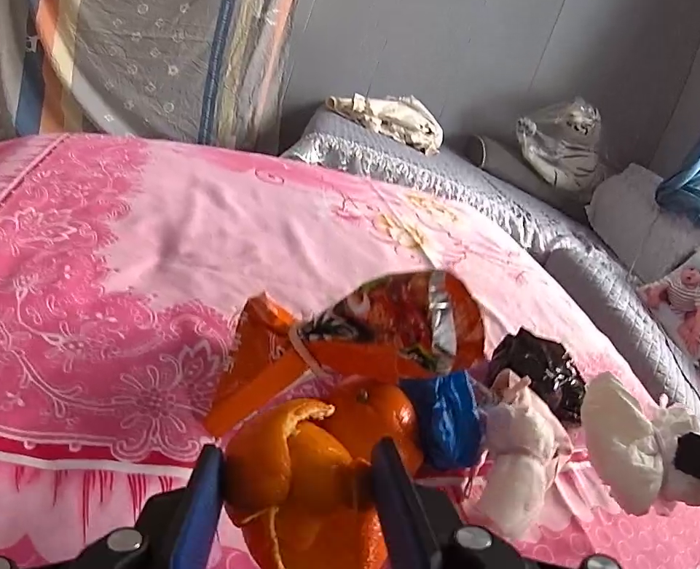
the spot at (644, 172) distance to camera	2.01 m.
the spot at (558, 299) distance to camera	0.52 m.
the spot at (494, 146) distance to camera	2.13 m.
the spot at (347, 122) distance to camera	1.72 m.
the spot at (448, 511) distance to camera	0.09 m.
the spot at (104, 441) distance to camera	0.17 m.
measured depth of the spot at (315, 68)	2.09 m.
